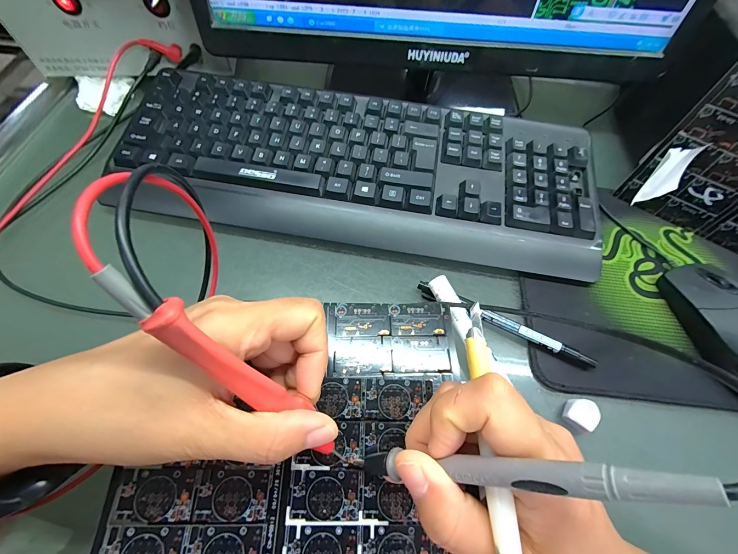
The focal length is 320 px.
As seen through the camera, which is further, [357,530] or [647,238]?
[647,238]

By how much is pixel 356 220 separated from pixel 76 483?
0.835ft

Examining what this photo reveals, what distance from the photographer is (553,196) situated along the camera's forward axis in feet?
0.93

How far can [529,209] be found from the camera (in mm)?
278

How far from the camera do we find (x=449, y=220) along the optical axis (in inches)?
10.97

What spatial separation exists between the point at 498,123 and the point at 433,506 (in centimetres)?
31.9

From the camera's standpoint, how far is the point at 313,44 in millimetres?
307

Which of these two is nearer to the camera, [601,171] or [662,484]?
[662,484]

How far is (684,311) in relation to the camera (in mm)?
261

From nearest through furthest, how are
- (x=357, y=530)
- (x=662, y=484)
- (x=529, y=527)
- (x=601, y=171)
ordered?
(x=662, y=484) → (x=529, y=527) → (x=357, y=530) → (x=601, y=171)

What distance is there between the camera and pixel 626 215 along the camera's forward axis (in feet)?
1.05

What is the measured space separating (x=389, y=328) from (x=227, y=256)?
0.16m

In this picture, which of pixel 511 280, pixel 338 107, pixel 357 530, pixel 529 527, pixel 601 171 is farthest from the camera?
pixel 601 171

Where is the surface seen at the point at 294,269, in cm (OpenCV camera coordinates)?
(-6.4, -0.7, 27.6)

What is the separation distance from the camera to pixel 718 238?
0.30m

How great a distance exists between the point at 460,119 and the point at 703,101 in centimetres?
18.6

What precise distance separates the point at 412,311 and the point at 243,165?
0.20 metres

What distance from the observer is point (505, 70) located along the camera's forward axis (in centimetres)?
32.0

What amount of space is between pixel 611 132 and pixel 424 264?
30.6 centimetres

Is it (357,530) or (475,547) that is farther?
(357,530)

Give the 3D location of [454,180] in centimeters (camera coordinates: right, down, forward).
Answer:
(7.8, -8.8, 29.5)

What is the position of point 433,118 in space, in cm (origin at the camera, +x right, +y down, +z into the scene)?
(6.3, -15.3, 31.2)

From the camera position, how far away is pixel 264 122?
30.6 cm
